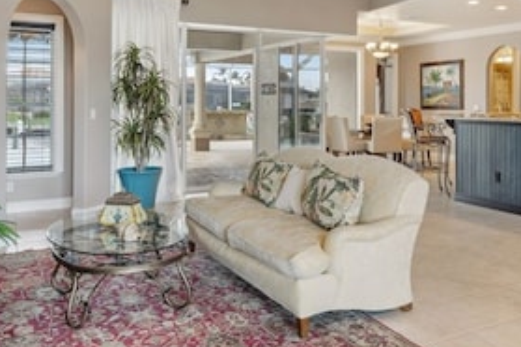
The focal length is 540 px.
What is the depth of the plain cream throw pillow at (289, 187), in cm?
399.8
